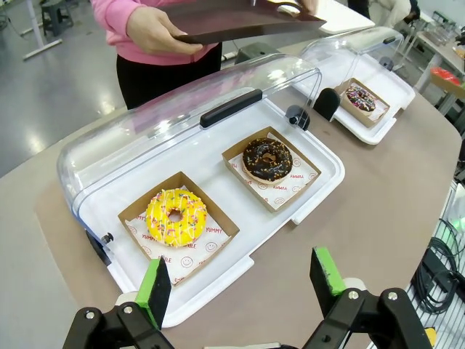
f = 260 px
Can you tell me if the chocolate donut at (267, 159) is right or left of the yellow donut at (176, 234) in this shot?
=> right
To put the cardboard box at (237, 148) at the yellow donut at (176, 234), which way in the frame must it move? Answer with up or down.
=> down
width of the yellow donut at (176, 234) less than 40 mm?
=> no
